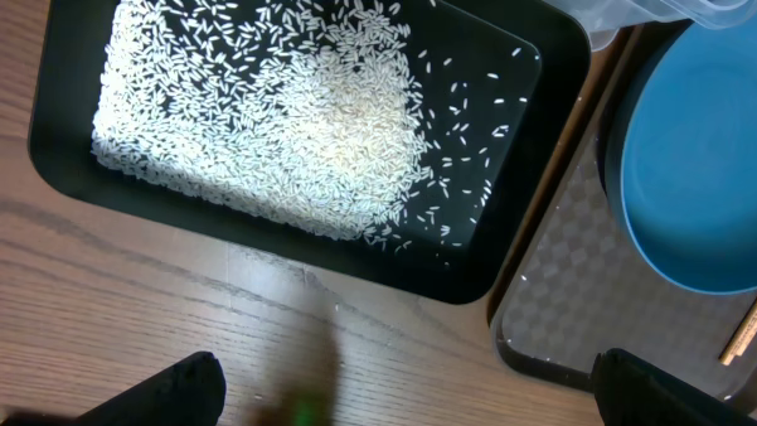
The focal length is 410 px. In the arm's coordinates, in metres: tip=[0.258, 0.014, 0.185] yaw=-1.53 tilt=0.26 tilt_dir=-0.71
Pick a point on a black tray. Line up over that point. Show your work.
Black tray: pixel (469, 30)
Where the gripper would land: (353, 203)
Offset right in the picture ≈ 0.075 m
Offset up in the picture ≈ 0.110 m
Picture right, in the arm's axes = (cos(yaw), sin(yaw)) = (cos(-1.53), sin(-1.53)) = (0.041, -0.999)
Picture up, in the arm's axes = (-sin(yaw), cos(yaw)) = (0.999, 0.041)
Move = offset right * picture right + offset up * picture up = 0.075 * (0.041, -0.999) + 0.110 * (0.999, 0.041) = (0.113, -0.070) m
Goal = tip + move = (0.258, 0.014) + (0.113, -0.070) = (0.371, -0.056) m
Length of the move = sqrt(0.113^2 + (-0.070)^2) = 0.133 m
Already lined up (within 0.02 m)? 0.133 >= 0.02, so no
